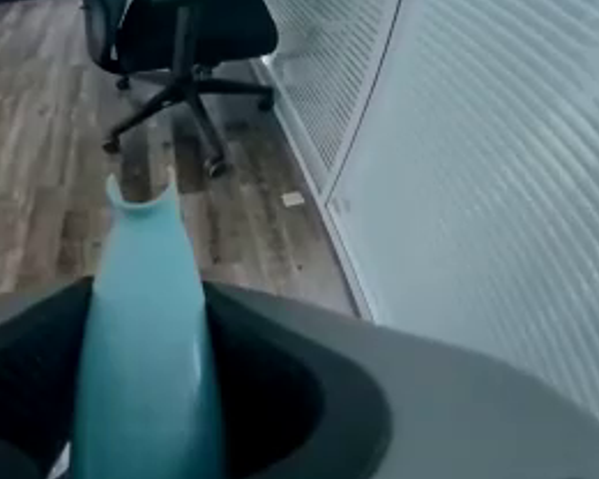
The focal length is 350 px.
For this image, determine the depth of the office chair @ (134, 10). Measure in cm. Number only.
88.8
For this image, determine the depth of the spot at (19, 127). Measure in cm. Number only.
106.1
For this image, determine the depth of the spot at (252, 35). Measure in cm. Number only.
84.3
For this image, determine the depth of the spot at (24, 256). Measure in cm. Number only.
85.5
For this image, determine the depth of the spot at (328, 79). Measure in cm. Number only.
95.9
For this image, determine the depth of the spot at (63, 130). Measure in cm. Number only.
111.0
